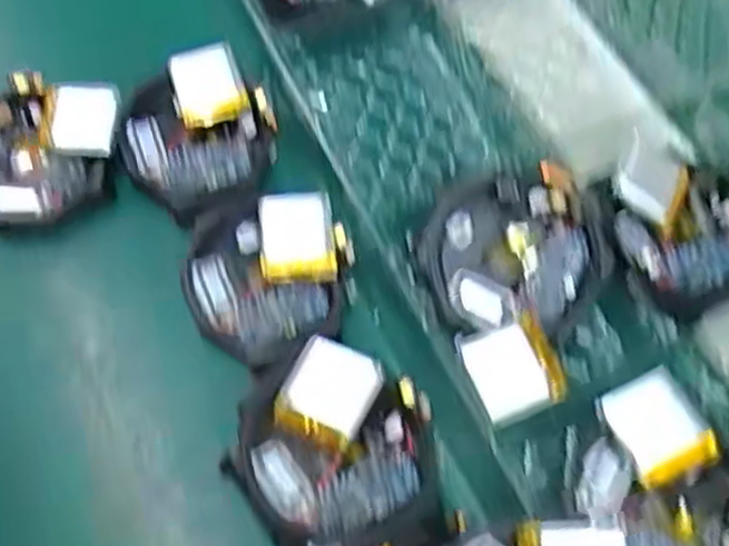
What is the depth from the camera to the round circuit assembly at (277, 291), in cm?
23.9
